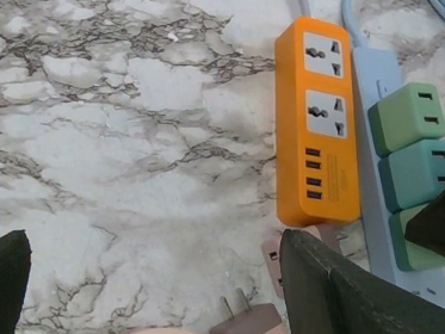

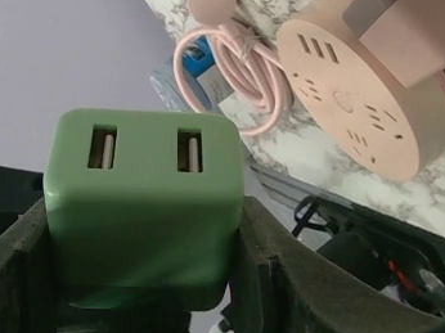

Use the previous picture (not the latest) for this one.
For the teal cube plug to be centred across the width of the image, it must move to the left.
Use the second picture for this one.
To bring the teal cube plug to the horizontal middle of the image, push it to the right.
